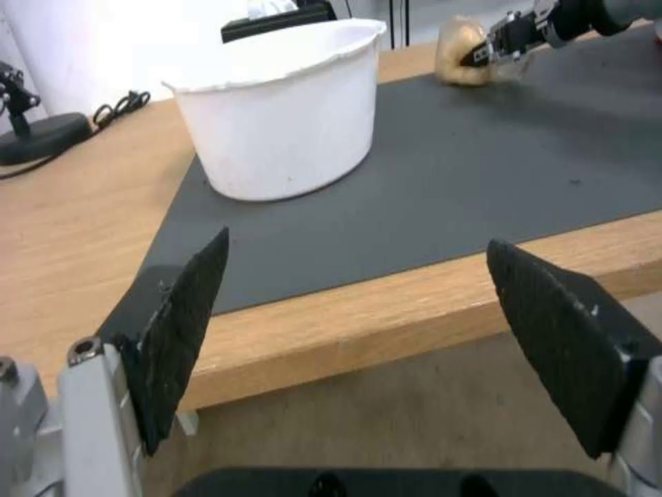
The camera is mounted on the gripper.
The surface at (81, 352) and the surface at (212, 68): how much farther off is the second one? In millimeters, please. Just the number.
328

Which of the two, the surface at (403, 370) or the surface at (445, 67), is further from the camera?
surface at (403, 370)

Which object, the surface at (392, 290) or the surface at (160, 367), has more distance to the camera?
surface at (392, 290)

